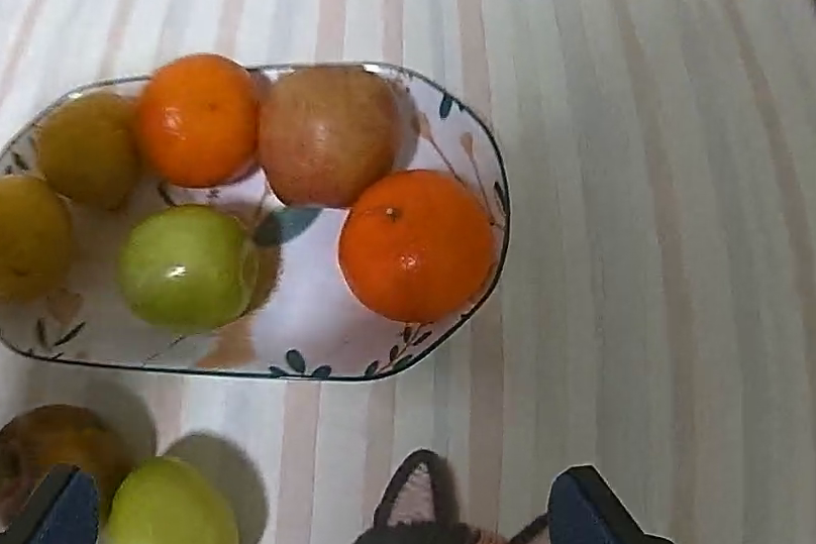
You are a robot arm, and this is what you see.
1. From the camera's view, would pushing the brown pear-like fruit near column 37, row 448 on its left side make it slide toward the green apple?
Yes
2. If I'm facing the camera, should I look to my left or right of the green apple to find the brown pear-like fruit near column 37, row 448?
Right
